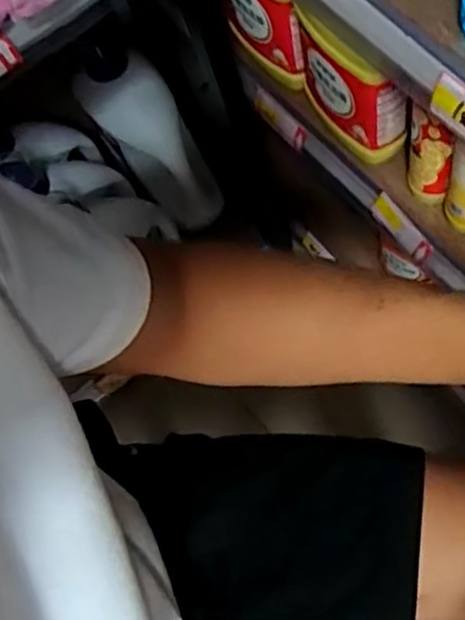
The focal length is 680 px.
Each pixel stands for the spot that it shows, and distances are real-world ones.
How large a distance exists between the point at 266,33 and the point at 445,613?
669 millimetres

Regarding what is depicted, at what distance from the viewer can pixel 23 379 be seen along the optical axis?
0.295m

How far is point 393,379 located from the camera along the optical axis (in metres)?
0.386

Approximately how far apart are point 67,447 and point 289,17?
24.09 inches

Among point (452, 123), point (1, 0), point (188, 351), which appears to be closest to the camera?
point (188, 351)

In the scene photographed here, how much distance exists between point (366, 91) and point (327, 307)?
408mm

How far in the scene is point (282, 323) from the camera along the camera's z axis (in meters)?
0.380

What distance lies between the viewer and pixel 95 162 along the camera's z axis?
45.39 inches

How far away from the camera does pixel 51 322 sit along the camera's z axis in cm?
32.7

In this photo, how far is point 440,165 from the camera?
2.325ft

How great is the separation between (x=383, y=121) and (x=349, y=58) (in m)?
0.080

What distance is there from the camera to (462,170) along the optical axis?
0.662m

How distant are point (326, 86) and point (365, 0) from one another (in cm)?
18.9

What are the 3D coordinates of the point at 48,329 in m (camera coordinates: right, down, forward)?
(-0.081, 0.009, 0.326)

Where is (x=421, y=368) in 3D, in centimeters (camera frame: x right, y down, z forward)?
(10.6, 3.2, 37.0)

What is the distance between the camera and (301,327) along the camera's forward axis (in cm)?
37.9

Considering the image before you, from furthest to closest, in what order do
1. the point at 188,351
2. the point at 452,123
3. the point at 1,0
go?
the point at 1,0, the point at 452,123, the point at 188,351

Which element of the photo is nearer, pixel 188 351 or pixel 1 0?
pixel 188 351

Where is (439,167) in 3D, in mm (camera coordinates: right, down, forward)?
(221, -152, 710)

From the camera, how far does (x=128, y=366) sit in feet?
1.382

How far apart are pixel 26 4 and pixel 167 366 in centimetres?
37.1
